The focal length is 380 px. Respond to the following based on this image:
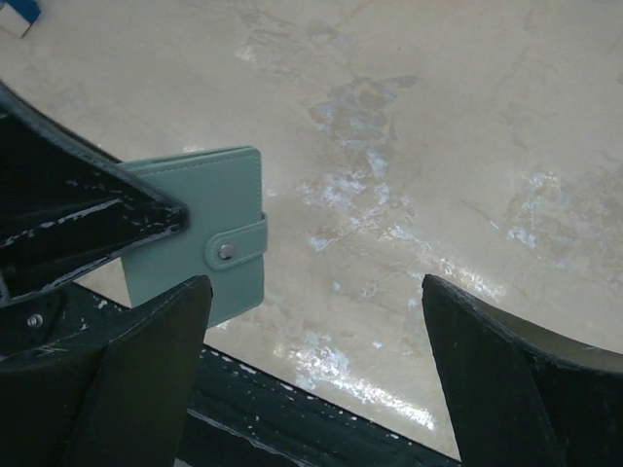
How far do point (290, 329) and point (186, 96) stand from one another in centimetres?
26.8

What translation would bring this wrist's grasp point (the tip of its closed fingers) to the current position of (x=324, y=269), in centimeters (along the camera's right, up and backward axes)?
(0.7, -1.3, -23.6)

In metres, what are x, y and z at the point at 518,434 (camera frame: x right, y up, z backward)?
(0.042, -0.041, -0.079)

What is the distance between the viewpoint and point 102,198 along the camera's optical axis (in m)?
0.151

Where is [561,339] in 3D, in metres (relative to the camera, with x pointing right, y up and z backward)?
(0.056, -0.023, -0.087)

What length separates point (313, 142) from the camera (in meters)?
0.394

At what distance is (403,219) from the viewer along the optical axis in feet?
1.257

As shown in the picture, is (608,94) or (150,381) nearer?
(150,381)

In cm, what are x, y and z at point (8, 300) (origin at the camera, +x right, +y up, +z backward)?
(-10.6, -2.1, -12.9)

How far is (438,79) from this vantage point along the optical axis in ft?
1.276

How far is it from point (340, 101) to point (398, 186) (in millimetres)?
107

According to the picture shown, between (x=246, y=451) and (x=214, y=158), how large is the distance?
311 millimetres

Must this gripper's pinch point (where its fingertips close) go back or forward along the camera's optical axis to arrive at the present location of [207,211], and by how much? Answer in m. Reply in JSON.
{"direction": "forward", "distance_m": 0.045}

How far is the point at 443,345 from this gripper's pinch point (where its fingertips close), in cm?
5.1

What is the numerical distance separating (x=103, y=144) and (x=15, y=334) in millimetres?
219

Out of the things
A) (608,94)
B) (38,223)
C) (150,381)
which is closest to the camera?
(150,381)

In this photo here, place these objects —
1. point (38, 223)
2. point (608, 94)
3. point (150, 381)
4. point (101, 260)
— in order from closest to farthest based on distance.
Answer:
point (150, 381), point (38, 223), point (101, 260), point (608, 94)

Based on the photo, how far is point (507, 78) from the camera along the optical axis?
0.384 meters

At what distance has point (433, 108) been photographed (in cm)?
38.8

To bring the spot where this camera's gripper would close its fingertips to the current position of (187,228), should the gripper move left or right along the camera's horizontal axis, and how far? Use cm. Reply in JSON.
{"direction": "left", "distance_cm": 6.4}

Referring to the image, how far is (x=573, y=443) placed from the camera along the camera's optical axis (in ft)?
0.208

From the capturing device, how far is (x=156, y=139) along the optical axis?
0.406 metres

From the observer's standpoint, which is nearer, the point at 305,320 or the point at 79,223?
the point at 79,223

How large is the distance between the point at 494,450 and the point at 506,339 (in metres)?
0.028

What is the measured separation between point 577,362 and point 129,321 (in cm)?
9.8

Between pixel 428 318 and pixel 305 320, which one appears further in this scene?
pixel 305 320

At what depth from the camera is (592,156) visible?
0.374 meters
